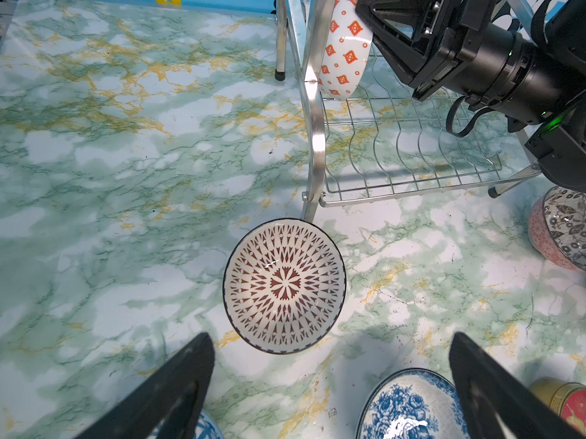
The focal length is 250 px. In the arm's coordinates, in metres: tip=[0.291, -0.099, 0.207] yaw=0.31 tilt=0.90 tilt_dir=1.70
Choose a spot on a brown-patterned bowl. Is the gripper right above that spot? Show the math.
Brown-patterned bowl: at (284, 285)
Where the gripper would land: (289, 331)
Offset right in the picture ≈ -0.006 m
Offset up in the picture ≈ 0.043 m
Picture right, in the arm's axes = (cos(yaw), sin(yaw)) = (cos(0.31), sin(0.31)) = (0.952, 0.305)
Picture up, in the arm's axes = (-sin(yaw), cos(yaw)) = (-0.305, 0.952)
Move = offset right × picture right + offset up × picture up = -0.006 × (0.952, 0.305) + 0.043 × (-0.305, 0.952) = (-0.019, 0.039) m
Goal = tip + move = (0.291, -0.099) + (-0.019, 0.039) = (0.272, -0.060) m
Length of the move = √((-0.019)² + 0.039²) = 0.043 m
Lined up (within 0.02 m)? 0.043 ≥ 0.02, so no
